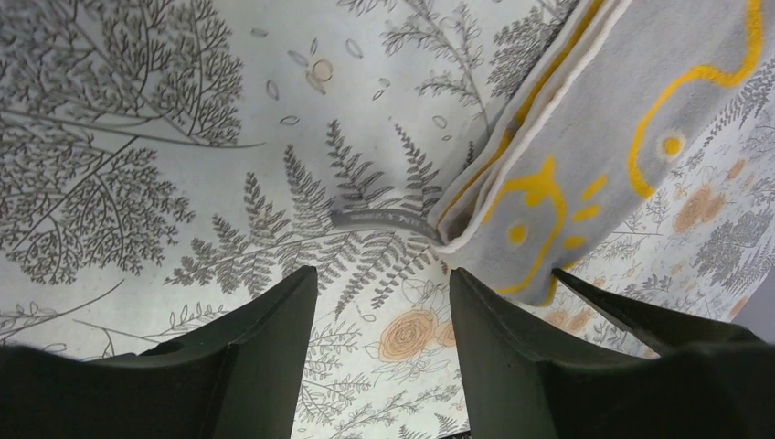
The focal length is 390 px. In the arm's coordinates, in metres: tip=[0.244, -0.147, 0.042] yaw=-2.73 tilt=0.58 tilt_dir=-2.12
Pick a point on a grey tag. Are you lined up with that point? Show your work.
Grey tag: pixel (397, 219)
Spot straight below the gripper: (343, 227)
Offset right in the picture ≈ 0.027 m
Offset up in the picture ≈ -0.003 m
Picture right, in the arm's axes = (cos(yaw), sin(yaw)) = (cos(-2.73), sin(-2.73)) = (-0.916, -0.400)
Picture up, in the arm's axes = (-sin(yaw), cos(yaw)) = (0.400, -0.916)
Move = offset right * picture right + offset up * picture up = 0.027 * (-0.916, -0.400) + (-0.003) * (0.400, -0.916) = (-0.026, -0.008) m
Goal = tip + move = (0.244, -0.147) + (-0.026, -0.008) = (0.218, -0.155) m
Length of the move = sqrt((-0.026)^2 + (-0.008)^2) = 0.027 m
Lined up (within 0.02 m)? 0.027 >= 0.02, so no
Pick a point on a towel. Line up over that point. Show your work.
Towel: pixel (545, 196)
Spot straight below the gripper: (343, 227)
Offset right in the picture ≈ 0.108 m
Offset up in the picture ≈ -0.002 m
Picture right, in the arm's axes = (cos(yaw), sin(yaw)) = (cos(-2.73), sin(-2.73)) = (-0.916, -0.400)
Picture up, in the arm's axes = (-sin(yaw), cos(yaw)) = (0.400, -0.916)
Move = offset right * picture right + offset up * picture up = 0.108 * (-0.916, -0.400) + (-0.002) * (0.400, -0.916) = (-0.100, -0.041) m
Goal = tip + move = (0.244, -0.147) + (-0.100, -0.041) = (0.144, -0.188) m
Length of the move = sqrt((-0.100)^2 + (-0.041)^2) = 0.108 m
Lined up before moving (within 0.02 m)? 0.108 >= 0.02, so no
